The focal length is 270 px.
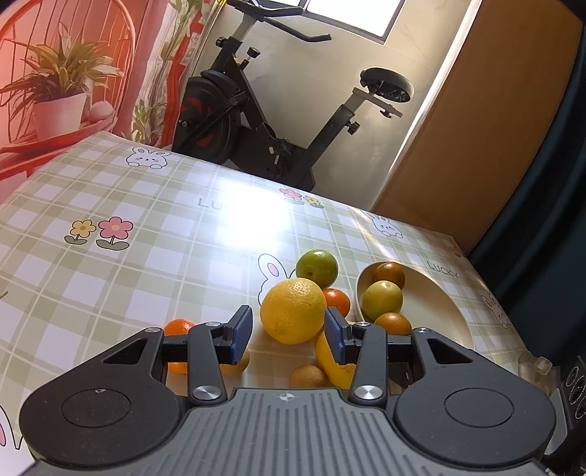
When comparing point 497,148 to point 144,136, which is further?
point 144,136

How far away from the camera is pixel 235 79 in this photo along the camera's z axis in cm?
94.6

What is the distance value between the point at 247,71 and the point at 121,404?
1.447 metres

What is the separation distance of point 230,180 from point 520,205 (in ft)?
2.252

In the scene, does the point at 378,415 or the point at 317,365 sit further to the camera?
the point at 317,365

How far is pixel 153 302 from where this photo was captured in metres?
0.209

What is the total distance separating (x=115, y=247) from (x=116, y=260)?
18mm

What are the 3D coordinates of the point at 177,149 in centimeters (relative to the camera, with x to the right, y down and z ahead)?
(-51.4, -45.5, 115.1)

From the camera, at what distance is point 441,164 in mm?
579

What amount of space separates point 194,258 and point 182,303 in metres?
0.058

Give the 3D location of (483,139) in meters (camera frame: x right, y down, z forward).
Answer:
(0.474, -0.261, 0.503)

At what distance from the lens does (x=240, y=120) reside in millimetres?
1036

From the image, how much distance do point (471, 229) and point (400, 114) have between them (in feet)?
1.510

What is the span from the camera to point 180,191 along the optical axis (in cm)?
34.6

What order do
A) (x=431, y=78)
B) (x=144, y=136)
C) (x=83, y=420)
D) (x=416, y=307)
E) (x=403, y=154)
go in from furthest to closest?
(x=431, y=78), (x=144, y=136), (x=403, y=154), (x=416, y=307), (x=83, y=420)

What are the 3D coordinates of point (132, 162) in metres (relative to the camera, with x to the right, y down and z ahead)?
(-0.237, -0.130, 0.358)

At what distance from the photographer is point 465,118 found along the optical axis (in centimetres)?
50.0

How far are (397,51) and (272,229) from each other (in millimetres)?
1098

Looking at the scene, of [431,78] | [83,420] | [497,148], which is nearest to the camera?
[83,420]

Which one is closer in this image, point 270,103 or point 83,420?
point 83,420

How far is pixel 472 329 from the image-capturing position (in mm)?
349

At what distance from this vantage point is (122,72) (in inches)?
17.94

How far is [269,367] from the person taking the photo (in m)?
0.207
